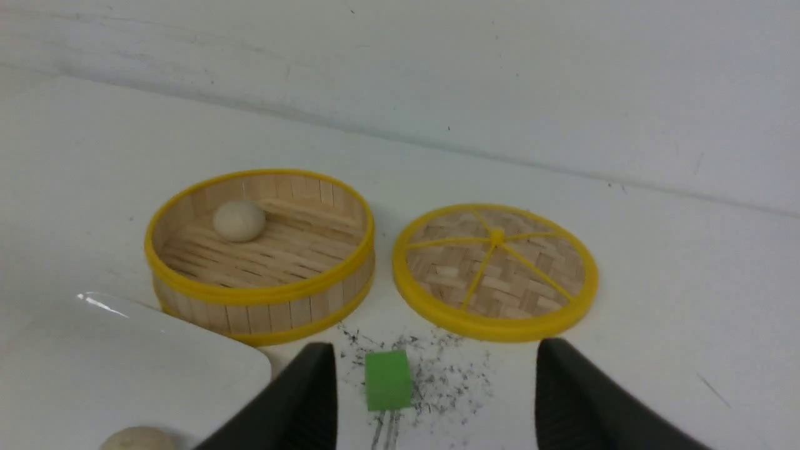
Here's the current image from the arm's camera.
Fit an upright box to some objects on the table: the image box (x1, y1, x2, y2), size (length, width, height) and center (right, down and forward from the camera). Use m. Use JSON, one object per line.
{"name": "green block", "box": [365, 350, 412, 411], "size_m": [0.036, 0.033, 0.034], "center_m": [-0.011, 0.132, 0.472]}

